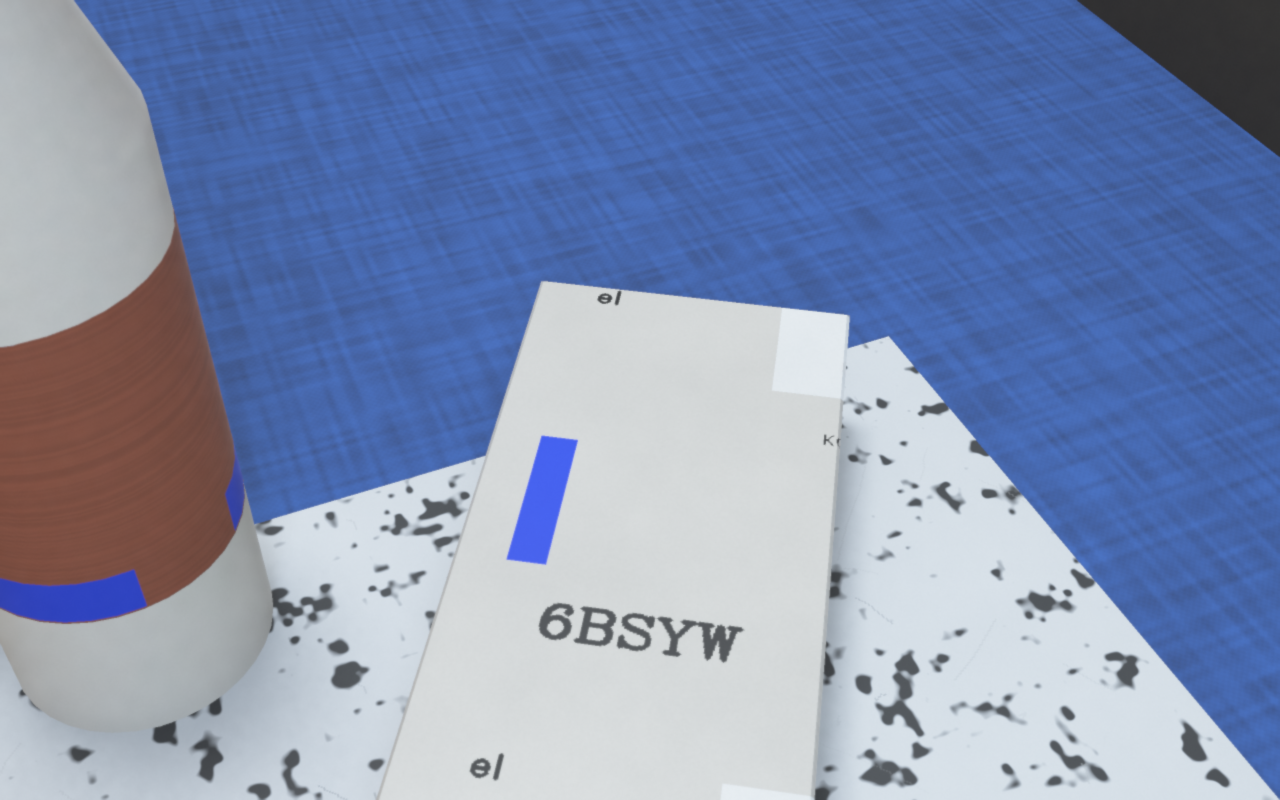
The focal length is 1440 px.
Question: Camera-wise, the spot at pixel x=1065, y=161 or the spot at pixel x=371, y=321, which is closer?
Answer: the spot at pixel x=371, y=321

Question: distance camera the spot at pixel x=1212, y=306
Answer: 435 millimetres

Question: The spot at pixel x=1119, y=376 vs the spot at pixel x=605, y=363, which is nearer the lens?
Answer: the spot at pixel x=605, y=363

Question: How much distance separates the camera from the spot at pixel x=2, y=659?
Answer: 335 millimetres

